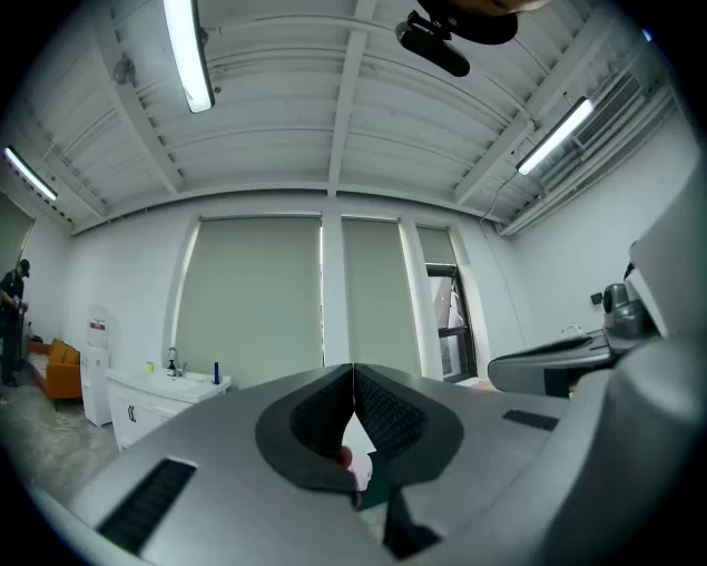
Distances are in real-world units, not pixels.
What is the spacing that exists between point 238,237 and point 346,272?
1312 mm

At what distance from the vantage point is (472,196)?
6.728ft

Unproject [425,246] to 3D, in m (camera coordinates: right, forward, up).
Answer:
(0.975, 2.148, 0.489)

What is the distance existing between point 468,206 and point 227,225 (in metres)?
3.25

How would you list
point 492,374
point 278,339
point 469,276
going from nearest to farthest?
point 492,374 < point 278,339 < point 469,276

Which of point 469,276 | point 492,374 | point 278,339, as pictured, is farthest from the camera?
point 469,276

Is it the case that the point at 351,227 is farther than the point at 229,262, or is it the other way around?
the point at 351,227

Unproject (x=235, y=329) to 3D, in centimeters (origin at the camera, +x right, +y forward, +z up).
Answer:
(-112.4, 139.2, -44.2)

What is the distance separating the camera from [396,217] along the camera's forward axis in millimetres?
2110

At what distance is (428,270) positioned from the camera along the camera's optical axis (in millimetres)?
2124

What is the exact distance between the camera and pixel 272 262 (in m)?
1.68

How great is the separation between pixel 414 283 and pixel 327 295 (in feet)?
3.20

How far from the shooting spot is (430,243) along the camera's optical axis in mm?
2179

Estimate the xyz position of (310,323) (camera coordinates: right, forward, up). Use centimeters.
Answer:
(-41.3, 155.5, -38.8)

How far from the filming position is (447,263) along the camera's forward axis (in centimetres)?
214.0

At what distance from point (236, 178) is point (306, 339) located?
1.93m

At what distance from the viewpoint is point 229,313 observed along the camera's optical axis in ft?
4.67

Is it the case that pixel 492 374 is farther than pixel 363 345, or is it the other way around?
pixel 363 345

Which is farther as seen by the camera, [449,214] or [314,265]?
[449,214]

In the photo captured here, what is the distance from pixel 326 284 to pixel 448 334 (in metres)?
1.62

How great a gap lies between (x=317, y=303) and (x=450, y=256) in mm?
1897

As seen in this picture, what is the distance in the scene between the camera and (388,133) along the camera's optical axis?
1.33m

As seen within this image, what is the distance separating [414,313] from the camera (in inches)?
70.35
